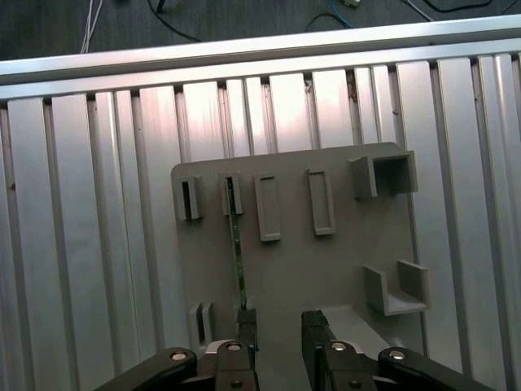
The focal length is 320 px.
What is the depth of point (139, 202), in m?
0.29
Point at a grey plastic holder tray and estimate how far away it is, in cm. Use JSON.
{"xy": [326, 242], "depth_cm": 28.7}
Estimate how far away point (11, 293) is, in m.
0.28
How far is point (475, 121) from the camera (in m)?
0.30
